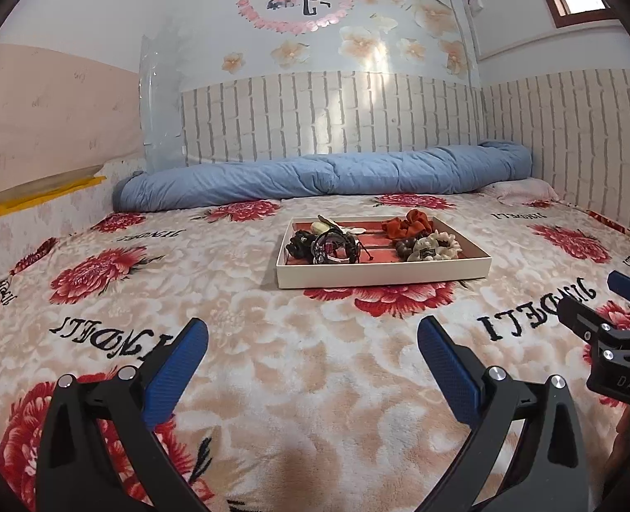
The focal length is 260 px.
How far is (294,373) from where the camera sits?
0.210 meters

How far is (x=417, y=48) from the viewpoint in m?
1.035

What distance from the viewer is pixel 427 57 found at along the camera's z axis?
1.056 meters

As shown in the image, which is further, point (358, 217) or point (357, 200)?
point (357, 200)

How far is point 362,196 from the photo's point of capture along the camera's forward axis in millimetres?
920

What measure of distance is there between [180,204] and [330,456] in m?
1.017

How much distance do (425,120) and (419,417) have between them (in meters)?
1.498

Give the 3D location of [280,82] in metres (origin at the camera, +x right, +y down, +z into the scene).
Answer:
(-0.178, -0.918, 1.121)

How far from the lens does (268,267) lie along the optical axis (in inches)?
16.18

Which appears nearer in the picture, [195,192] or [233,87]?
[195,192]

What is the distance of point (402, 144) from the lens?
1.277 m

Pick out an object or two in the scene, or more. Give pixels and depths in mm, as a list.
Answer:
- rust-red scrunchie [409,227]: 485 mm
- cream scrunchie [436,244]: 376 mm
- jewelry tray [381,275]: 335 mm
- rolled blue quilt [323,176]: 920 mm
- bed [311,382]: 199 mm

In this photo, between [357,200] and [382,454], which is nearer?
[382,454]

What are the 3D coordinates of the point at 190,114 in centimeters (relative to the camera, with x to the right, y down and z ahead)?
(-69.7, -78.9, 115.2)

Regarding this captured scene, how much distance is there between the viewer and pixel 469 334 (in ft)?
0.757

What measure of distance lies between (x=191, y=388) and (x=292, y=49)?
4.911 feet

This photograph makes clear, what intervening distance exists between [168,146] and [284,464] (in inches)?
61.33

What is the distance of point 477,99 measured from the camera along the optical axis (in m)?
1.146
